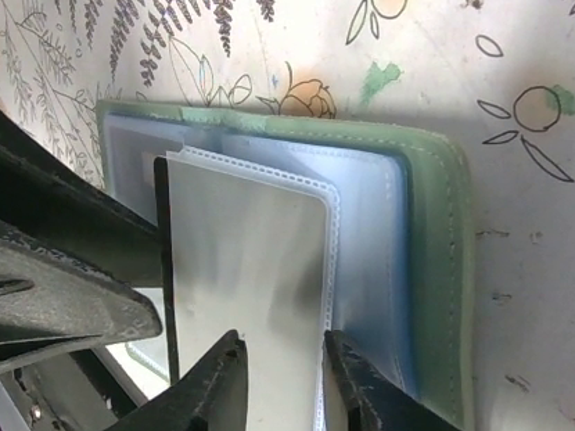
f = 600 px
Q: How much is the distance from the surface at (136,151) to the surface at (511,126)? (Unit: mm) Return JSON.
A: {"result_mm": 128}
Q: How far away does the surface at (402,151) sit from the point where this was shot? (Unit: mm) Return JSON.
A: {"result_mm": 125}
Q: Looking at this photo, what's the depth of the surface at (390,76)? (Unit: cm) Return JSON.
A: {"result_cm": 12.8}
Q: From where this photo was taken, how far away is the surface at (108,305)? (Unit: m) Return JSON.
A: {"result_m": 0.161}
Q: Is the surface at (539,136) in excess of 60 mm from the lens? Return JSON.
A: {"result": true}
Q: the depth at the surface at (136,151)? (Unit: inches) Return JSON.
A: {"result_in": 7.9}
